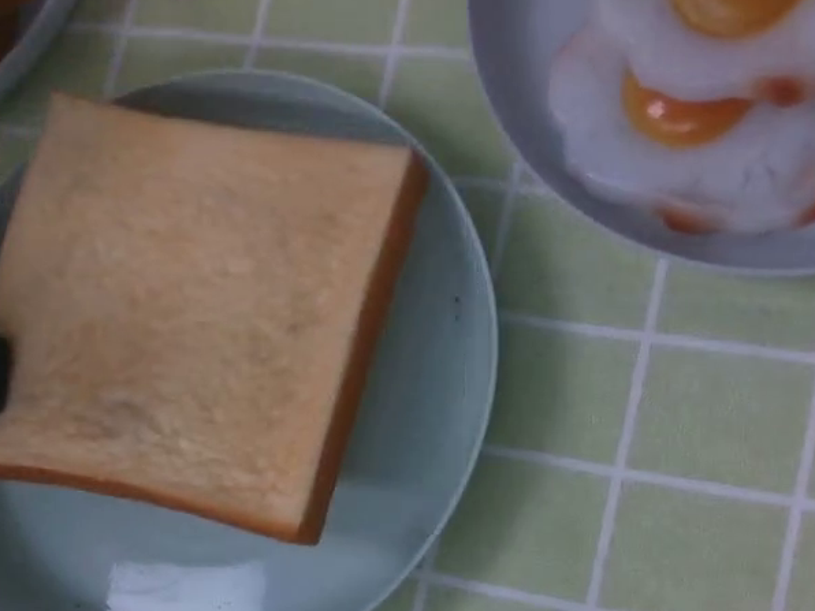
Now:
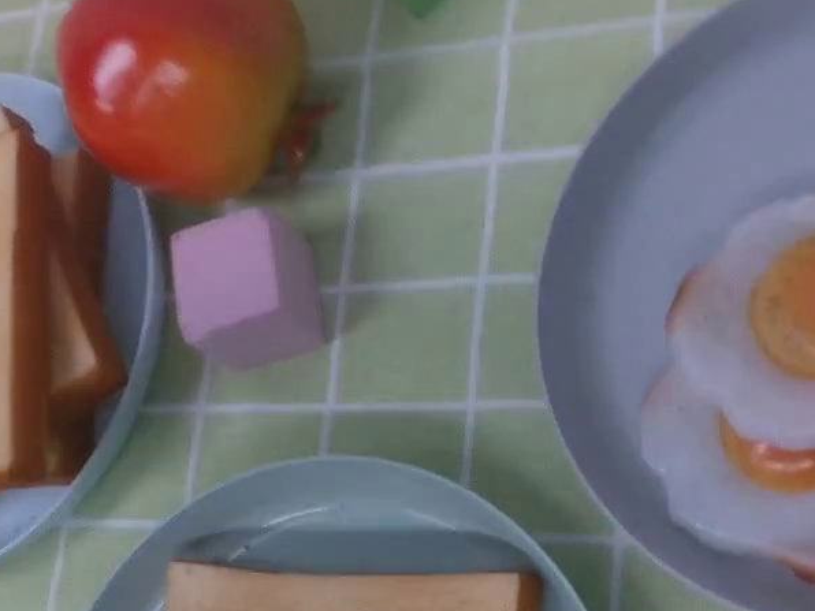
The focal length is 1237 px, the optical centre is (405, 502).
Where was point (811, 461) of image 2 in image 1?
[698, 122]
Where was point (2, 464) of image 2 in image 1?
out of view
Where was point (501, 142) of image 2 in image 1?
out of view
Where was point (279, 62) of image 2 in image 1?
out of view
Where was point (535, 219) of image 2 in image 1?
out of view
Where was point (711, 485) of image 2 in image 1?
[604, 136]
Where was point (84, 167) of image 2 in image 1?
out of view
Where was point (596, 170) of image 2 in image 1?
out of view
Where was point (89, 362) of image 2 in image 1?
out of view
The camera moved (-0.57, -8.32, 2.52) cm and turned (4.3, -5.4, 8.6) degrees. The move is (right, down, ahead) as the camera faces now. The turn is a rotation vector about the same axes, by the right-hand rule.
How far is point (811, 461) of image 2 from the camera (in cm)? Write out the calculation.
Match in image 1: (698, 122)
Lens distortion: small
Without the rotation = (698, 122) rotated by (-4.3, 5.4, -8.6) degrees = (762, 165)
Parallax in y = 165 - 461 = -296 px
Pixels from centre = 165 - 502 = -337 px
Depth = (focal length · move down - pixels from centre · move ahead) / parallax = (1237 · (-8.32) - (-337) · 2.52) / (-296) = (-10291.84 - (-849.24)) / (-296) = -9442.6 / (-296) = 31.9 cm
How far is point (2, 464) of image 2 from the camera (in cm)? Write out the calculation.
Match in image 1: out of view, so can't triangulate
Estimated depth ≈ 36.9 cm
